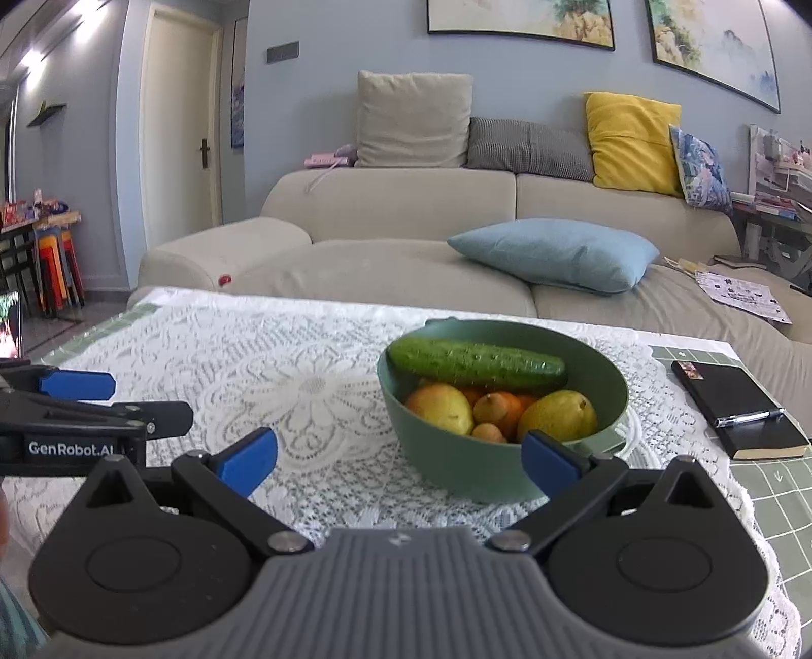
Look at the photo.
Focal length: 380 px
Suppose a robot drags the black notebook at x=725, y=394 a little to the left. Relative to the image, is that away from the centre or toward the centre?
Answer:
toward the centre
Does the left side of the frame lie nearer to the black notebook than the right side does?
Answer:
no
